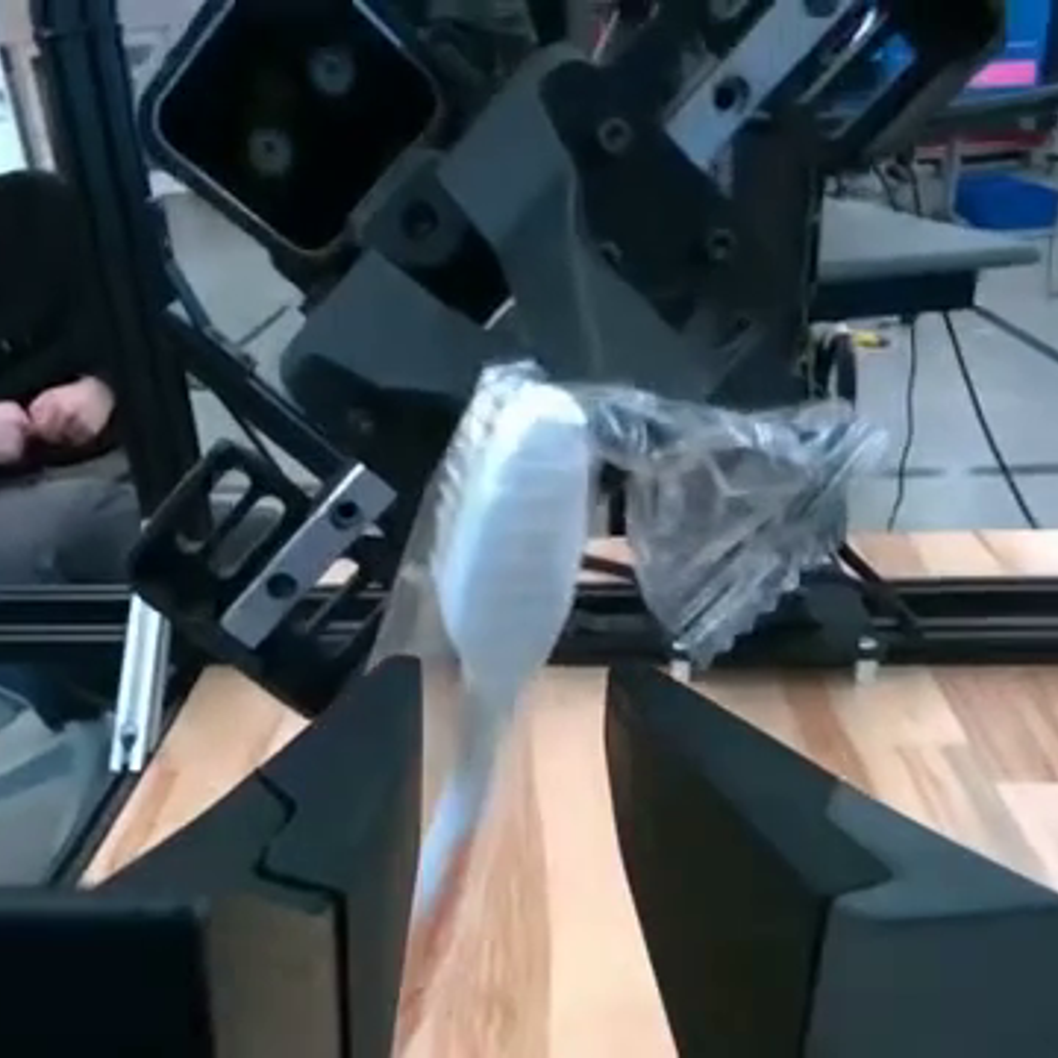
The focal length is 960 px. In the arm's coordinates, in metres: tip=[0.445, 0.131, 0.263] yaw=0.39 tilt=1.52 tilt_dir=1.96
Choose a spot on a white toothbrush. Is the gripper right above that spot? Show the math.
White toothbrush: at (495, 559)
Where the gripper would land: (516, 695)
Error right in the picture ≈ -0.001 m
Error up in the picture ≈ 0.001 m
Picture right, in the arm's axes = (cos(yaw), sin(yaw)) = (cos(0.39), sin(0.39)) = (0.925, 0.380)
Picture up, in the arm's axes = (-sin(yaw), cos(yaw)) = (-0.380, 0.925)
Move = error right × picture right + error up × picture up = -0.001 × (0.925, 0.380) + 0.001 × (-0.380, 0.925) = (-0.001, 0.001) m
New position = tip + move = (0.445, 0.131) + (-0.001, 0.001) = (0.444, 0.132) m
Length of the move = √((-0.001)² + 0.001²) = 0.001 m
Lined up (within 0.02 m)? 0.001 < 0.02, so yes
